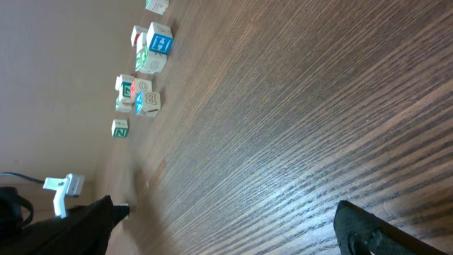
Suppose a toy car drives from the horse cube @ column 146, row 103 straight to the photo's right side. Does it have to cross the middle of the photo?
1: yes
2: no
1

If this photo were rotated 180 degrees, would the horse cube @ column 146, row 103 end up left of centre?
1: no
2: yes
1

